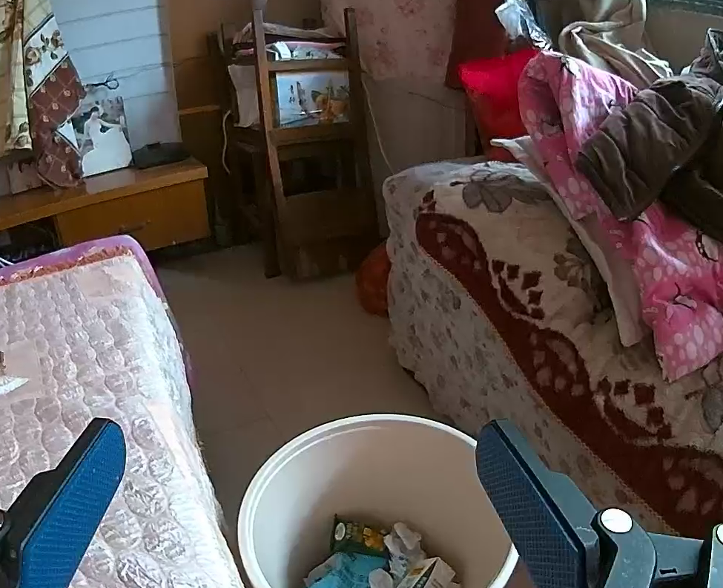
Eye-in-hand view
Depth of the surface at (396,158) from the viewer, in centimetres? 160.2cm.
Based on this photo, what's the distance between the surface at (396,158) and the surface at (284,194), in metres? 0.451m.
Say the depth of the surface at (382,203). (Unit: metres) 1.586m.
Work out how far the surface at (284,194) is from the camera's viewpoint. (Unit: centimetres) 141.4cm.
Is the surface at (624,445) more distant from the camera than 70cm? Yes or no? No.
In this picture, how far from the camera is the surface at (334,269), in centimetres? 157.0cm.
